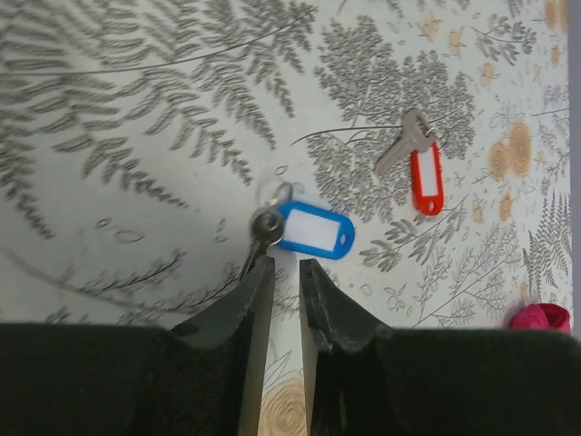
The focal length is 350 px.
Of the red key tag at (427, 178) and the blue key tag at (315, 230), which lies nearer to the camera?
It's the blue key tag.
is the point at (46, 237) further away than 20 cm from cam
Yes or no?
no
